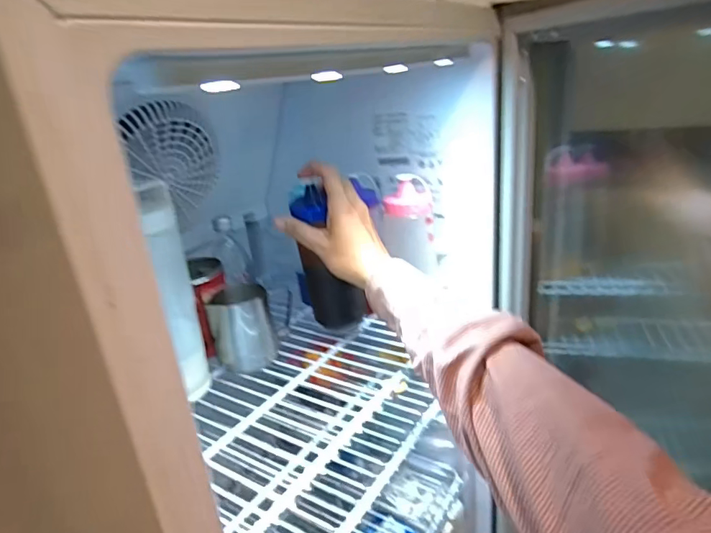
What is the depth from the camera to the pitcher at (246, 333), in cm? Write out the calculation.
Edge pixels: (232, 284), (253, 372)
Physical size parallel to the image plane: about 11.5 cm
Size in pixels = sqrt((253 - 232)^2 + (372 - 284)^2) = 90 px
Focal length: about 490 px
Distance from the camera = focal length * physical size / size in pixels = 490 * 11.5 / 90 = 62.6 cm
